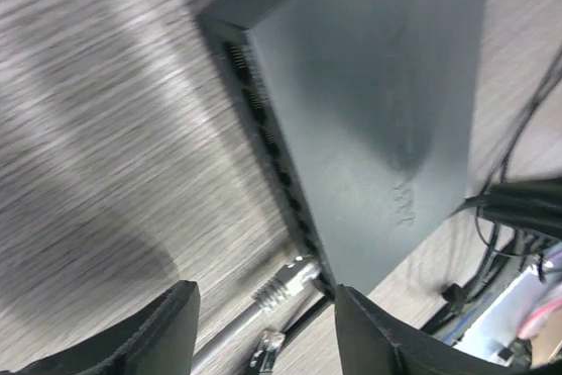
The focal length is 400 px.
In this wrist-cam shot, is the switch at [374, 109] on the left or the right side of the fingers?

right

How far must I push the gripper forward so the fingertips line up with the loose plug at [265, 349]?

12 mm

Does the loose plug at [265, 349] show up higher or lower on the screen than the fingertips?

lower

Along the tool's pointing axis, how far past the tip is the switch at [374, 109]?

42 mm

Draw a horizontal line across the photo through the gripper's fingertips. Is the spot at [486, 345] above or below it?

below

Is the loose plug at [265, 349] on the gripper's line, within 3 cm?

no

